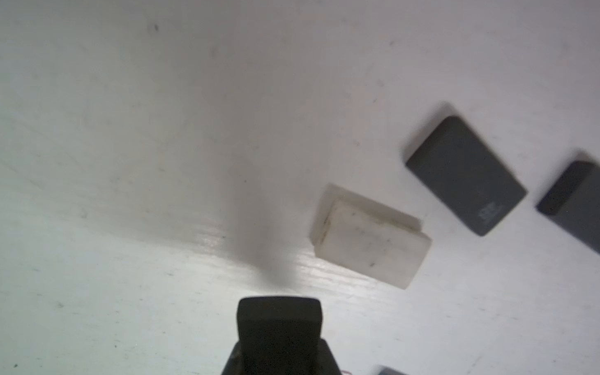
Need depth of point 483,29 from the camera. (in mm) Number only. 108
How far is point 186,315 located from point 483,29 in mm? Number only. 167
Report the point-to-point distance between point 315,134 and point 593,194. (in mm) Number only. 115
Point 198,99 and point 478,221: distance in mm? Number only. 121
